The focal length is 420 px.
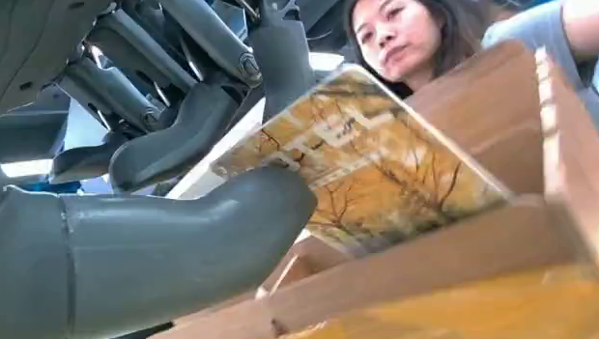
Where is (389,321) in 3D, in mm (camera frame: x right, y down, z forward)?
(21, 36, 101)

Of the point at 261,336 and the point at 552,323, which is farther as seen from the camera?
the point at 261,336

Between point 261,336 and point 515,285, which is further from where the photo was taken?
point 261,336

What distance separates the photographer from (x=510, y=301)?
8.1 centimetres

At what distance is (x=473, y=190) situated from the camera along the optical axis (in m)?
0.09

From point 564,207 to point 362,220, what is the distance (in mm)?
43

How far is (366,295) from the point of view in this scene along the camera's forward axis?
10.5 cm

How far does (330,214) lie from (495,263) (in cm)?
3.9

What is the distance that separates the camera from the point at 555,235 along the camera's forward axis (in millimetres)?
73

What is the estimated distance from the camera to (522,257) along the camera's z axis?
7.8cm

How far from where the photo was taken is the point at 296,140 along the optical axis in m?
0.10

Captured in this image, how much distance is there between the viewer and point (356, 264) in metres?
0.11

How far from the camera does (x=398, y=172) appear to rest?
9.0 cm

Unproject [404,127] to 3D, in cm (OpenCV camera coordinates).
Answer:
(2.0, -0.8, 8.3)

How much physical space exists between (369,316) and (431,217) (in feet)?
0.10

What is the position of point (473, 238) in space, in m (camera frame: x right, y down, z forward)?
(0.034, 0.014, 0.084)

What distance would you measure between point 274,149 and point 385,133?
0.03 meters

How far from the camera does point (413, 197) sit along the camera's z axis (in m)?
0.09

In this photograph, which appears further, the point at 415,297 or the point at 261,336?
the point at 261,336

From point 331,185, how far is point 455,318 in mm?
39
